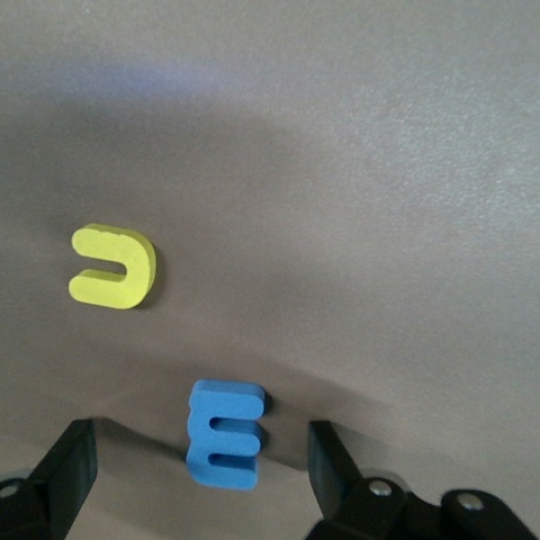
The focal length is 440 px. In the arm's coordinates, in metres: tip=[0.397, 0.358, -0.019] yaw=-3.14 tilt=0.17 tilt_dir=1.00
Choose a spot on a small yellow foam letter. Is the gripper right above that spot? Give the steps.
Small yellow foam letter: pixel (109, 289)
Where the gripper would land: (202, 430)
Gap right in the image: about -0.022 m
Gap up in the image: about 0.062 m
Image right, in the arm's axes = (cos(yaw), sin(yaw)) = (cos(-3.14), sin(-3.14)) = (-1.000, -0.002)
Image up, in the arm's axes = (-sin(yaw), cos(yaw)) = (0.002, -1.000)
Move = gap right * image right + gap up * image up = -0.022 * (-1.000, -0.002) + 0.062 * (0.002, -1.000) = (0.022, -0.062) m
New position = tip + move = (0.397, 0.358) + (0.022, -0.062) = (0.419, 0.296) m
Length of the move = sqrt(0.022^2 + (-0.062)^2) = 0.066 m
Lined up (within 0.02 m)? 0.066 >= 0.02, so no
